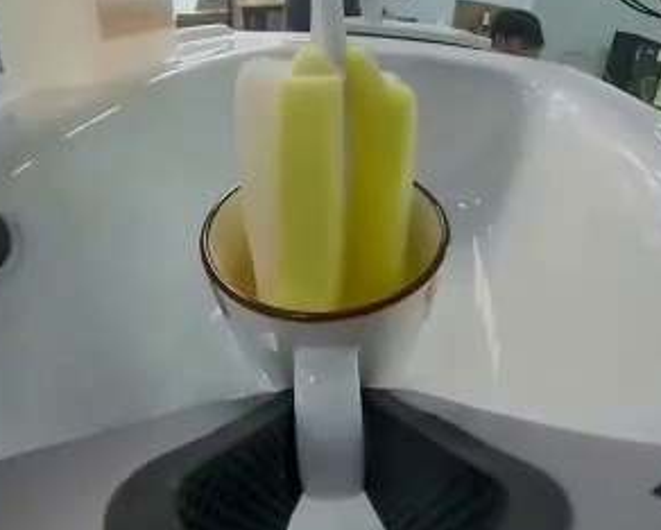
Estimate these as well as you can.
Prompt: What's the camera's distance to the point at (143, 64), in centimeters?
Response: 14.7 cm.

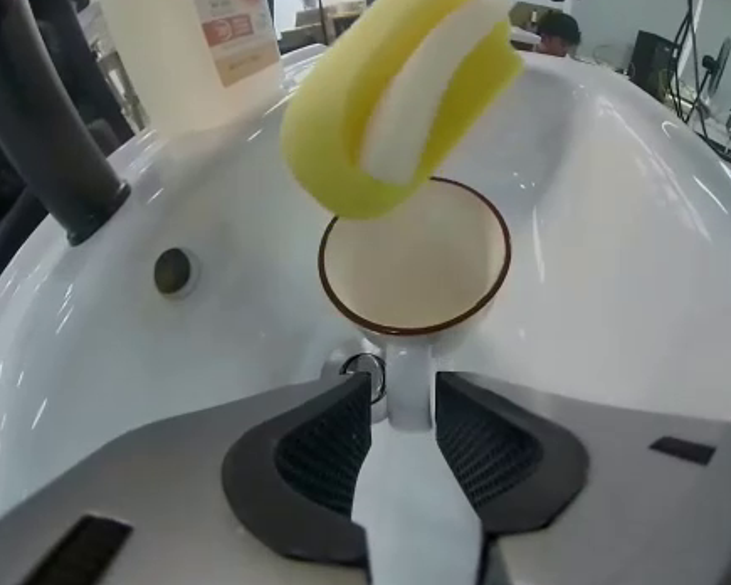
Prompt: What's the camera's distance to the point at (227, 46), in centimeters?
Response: 9.5 cm.

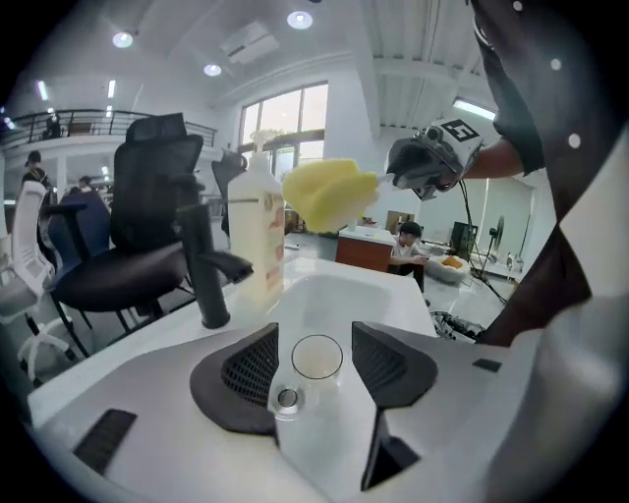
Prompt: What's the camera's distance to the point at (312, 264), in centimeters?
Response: 44.3 cm.

